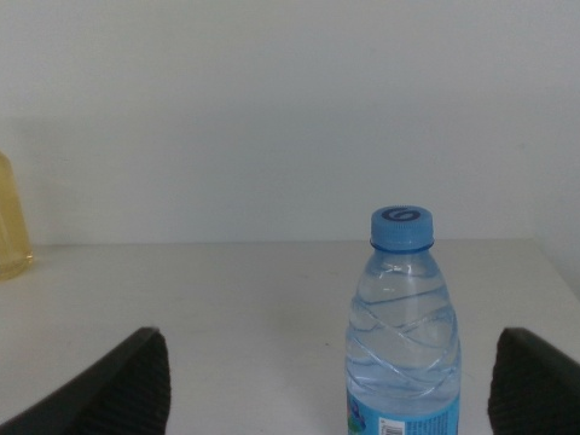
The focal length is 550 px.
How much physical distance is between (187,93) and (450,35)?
290 mm

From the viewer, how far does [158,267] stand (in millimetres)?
632

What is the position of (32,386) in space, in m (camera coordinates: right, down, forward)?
(-0.204, 0.133, 0.439)

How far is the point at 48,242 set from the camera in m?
0.707

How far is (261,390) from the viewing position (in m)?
0.416

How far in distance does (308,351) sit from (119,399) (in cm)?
38.2

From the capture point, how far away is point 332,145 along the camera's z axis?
62.4cm

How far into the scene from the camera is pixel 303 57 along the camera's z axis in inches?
23.25

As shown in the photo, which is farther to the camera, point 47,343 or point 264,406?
point 47,343

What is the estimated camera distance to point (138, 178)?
66.2cm

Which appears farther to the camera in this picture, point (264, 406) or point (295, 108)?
point (295, 108)

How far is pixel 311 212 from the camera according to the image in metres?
0.658

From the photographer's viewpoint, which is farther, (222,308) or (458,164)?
(458,164)

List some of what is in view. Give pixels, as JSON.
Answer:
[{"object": "water bottle", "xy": [402, 326]}]

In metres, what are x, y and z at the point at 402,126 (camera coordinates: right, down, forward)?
(0.126, -0.102, 0.609)

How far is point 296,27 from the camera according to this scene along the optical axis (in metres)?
0.579

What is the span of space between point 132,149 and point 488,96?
40.7 cm

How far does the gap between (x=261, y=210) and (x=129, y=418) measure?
569mm
